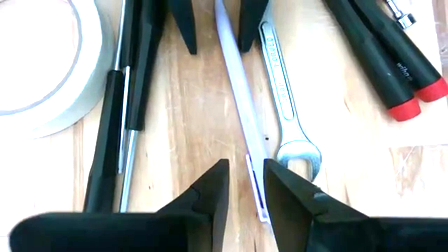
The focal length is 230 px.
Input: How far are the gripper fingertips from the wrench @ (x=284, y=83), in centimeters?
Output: 5.6 cm.
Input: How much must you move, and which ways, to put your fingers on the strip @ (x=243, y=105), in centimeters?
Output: Left 0.0 cm, up 2.2 cm, forward 3.1 cm.
